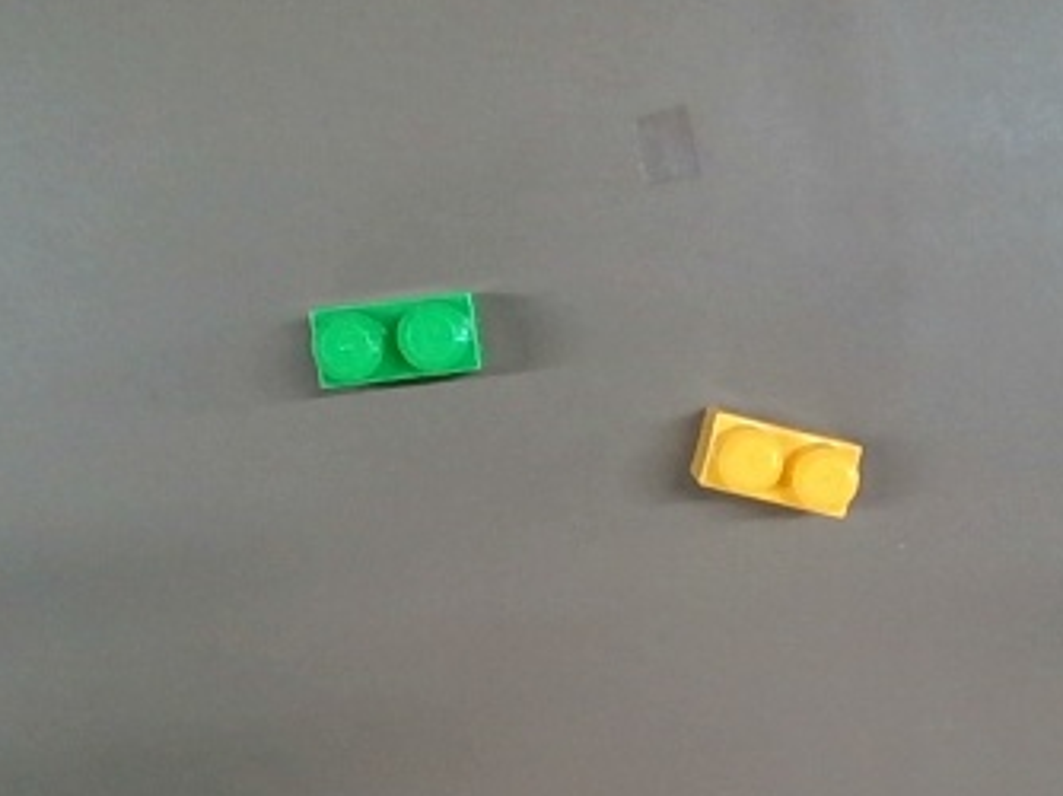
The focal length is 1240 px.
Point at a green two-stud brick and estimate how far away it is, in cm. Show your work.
Pixel: (408, 335)
Edge pixels: (314, 350), (479, 330)
Size in the image = √((479 − 314)² + (350 − 330)²) = 166 px
True size ≈ 6.2 cm
Distance from the camera = focal length × true size / size in the image = 1240 × 6.2 / 166 = 46.3 cm
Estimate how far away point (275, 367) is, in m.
0.512
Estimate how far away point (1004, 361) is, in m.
0.546
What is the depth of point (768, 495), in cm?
50.0
